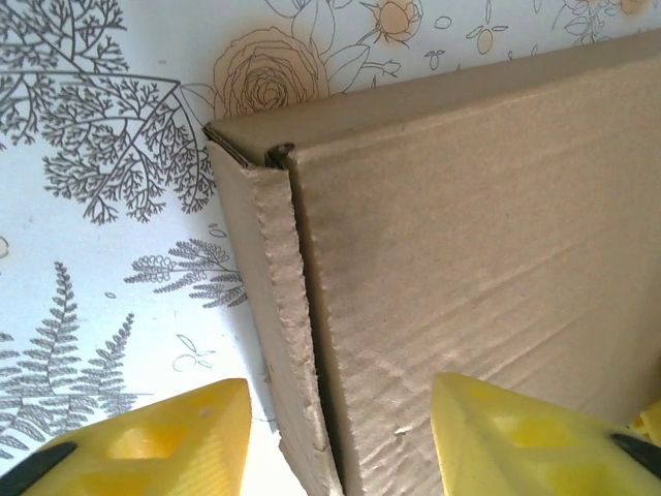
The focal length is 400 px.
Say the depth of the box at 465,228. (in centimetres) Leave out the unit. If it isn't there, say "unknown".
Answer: 12.2
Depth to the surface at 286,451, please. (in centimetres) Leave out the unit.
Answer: 19.3
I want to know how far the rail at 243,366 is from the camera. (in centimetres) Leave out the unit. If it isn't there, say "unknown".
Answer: unknown
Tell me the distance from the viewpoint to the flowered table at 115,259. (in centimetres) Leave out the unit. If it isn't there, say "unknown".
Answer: 12.6
